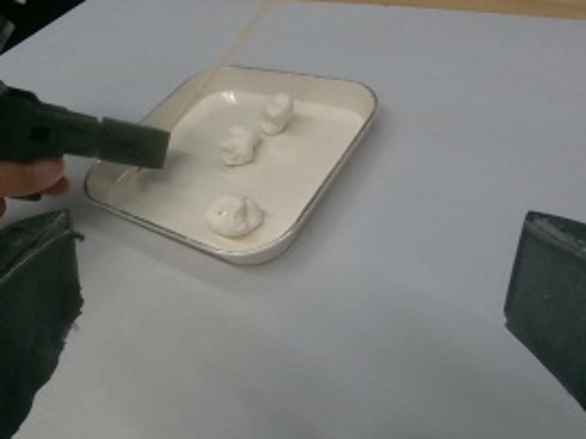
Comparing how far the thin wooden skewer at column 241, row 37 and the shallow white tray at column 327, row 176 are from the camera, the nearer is the shallow white tray.
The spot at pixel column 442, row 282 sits 21.7 cm from the camera.
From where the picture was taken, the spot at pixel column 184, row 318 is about 22.5 cm away.
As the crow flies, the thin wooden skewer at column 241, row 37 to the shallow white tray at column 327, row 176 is 23.1 cm.
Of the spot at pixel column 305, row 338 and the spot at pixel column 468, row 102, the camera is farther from the spot at pixel column 468, row 102.
